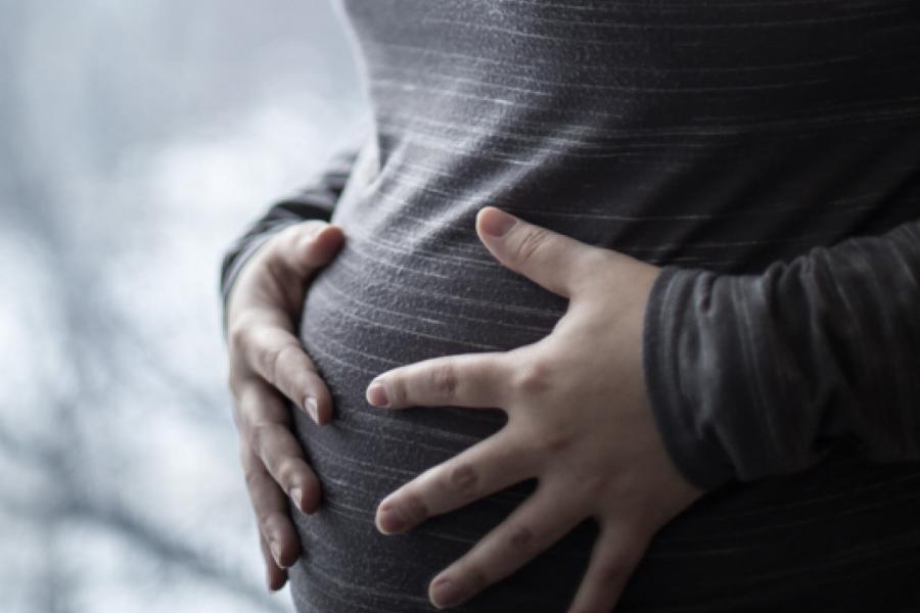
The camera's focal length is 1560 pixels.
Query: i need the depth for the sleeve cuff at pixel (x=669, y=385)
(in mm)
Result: I'd estimate 647 millimeters.
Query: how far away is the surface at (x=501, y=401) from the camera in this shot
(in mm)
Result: Approximately 685 millimeters.
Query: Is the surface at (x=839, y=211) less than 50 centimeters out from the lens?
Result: No
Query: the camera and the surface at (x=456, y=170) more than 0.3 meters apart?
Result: Yes
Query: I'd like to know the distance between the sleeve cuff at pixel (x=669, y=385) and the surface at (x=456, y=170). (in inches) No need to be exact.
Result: roughly 7 inches
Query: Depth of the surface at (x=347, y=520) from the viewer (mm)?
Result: 751 millimeters or so.
